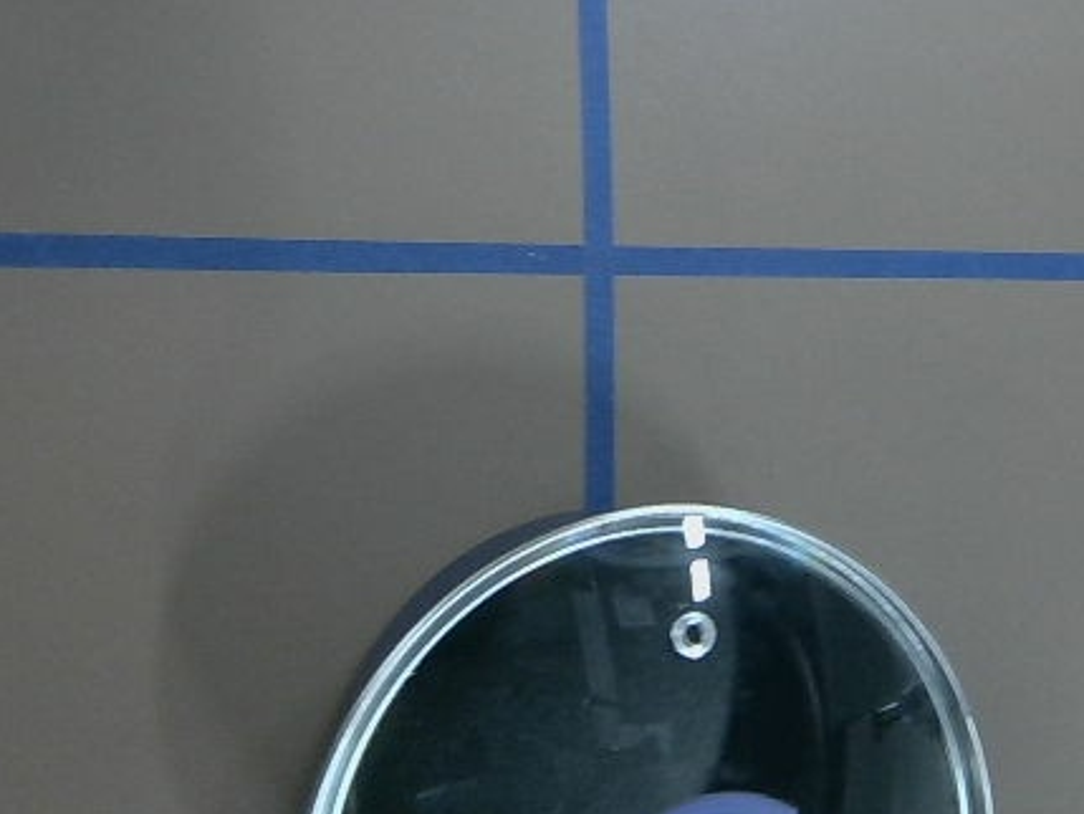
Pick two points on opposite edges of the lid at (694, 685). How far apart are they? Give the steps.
Physical size ≈ 15.9 cm
Endpoints: (365, 685), (953, 685)
Size in pixels = 953 − 365 = 588 px
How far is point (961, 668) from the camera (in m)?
0.41
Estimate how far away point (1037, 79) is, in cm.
44.7
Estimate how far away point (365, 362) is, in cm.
36.9
